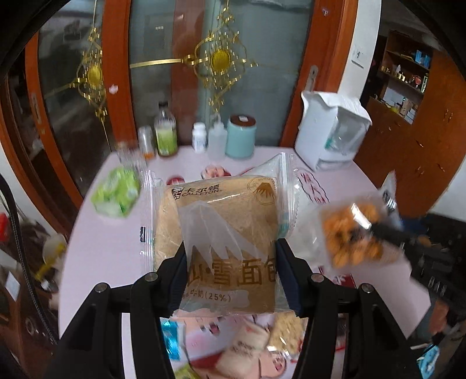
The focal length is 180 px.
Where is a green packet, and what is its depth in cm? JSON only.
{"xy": [116, 192], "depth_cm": 39.7}
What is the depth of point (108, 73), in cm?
36.2
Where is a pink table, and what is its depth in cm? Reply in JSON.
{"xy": [96, 248], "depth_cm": 32.8}
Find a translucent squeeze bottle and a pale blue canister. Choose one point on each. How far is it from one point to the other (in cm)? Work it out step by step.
Translucent squeeze bottle: pixel (217, 140), depth ≈ 54.7 cm
Pale blue canister: pixel (241, 136), depth ≈ 55.0 cm
Gap in the image plane ≈ 7.7 cm
Depth gap = 55.0 - 54.7 = 0.3 cm
Distance = √(gap in the image plane² + depth gap²) = √(7.7² + 0.3²) = 7.7 cm
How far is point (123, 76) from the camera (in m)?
0.393
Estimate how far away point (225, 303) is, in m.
0.107
